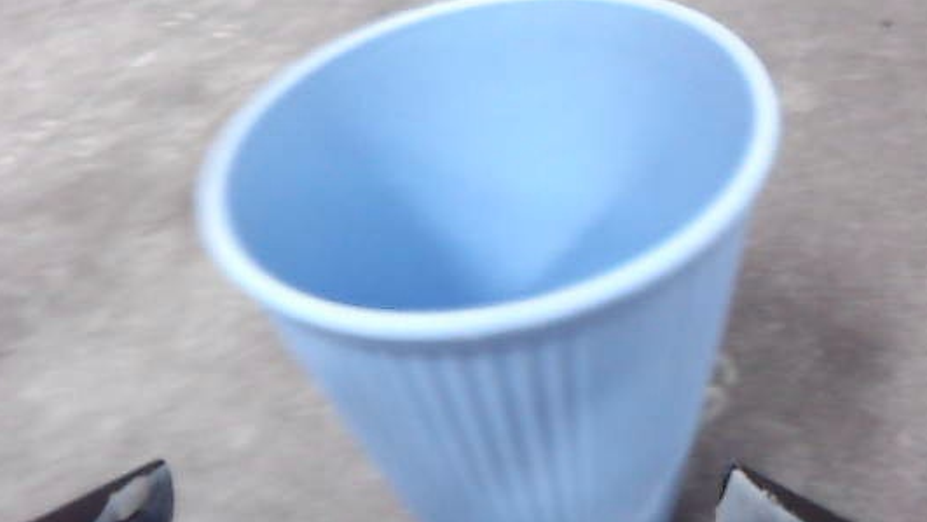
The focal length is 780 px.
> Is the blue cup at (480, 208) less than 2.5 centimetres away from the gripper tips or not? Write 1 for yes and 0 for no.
0
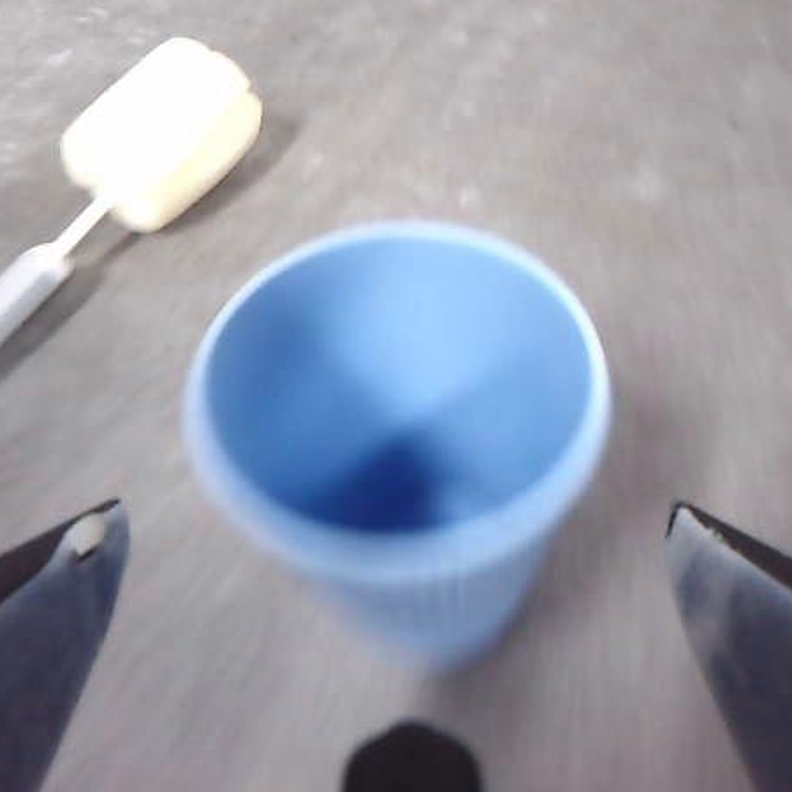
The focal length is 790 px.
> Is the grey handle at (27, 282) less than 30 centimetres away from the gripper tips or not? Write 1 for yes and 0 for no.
1
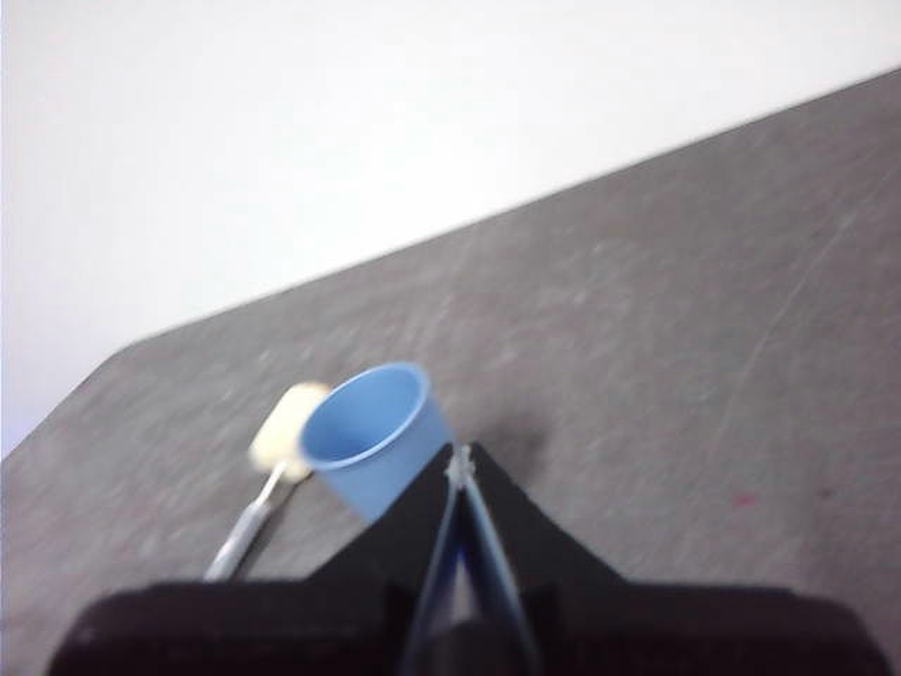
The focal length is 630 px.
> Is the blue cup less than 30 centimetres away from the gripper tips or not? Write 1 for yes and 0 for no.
1
